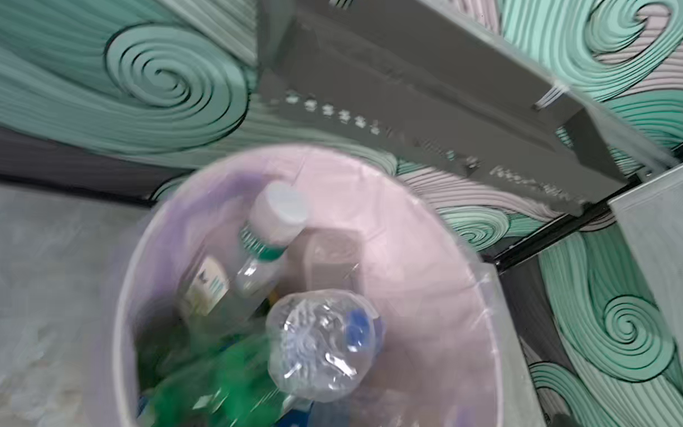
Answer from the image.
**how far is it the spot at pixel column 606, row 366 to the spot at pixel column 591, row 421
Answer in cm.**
10.4 cm

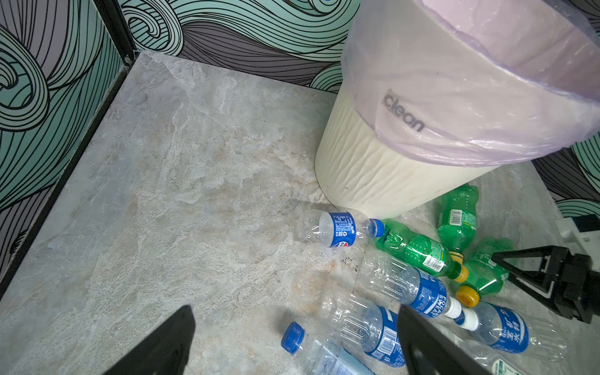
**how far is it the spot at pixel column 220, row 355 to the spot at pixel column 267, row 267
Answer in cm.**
12.3 cm

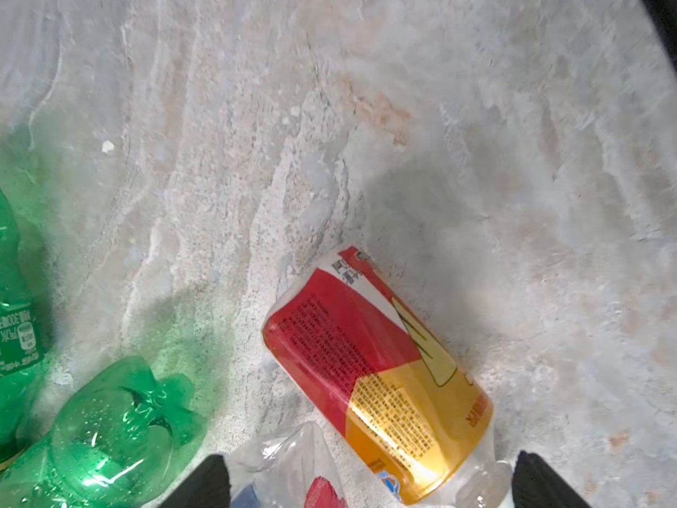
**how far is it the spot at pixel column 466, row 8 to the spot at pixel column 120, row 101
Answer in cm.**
21.7 cm

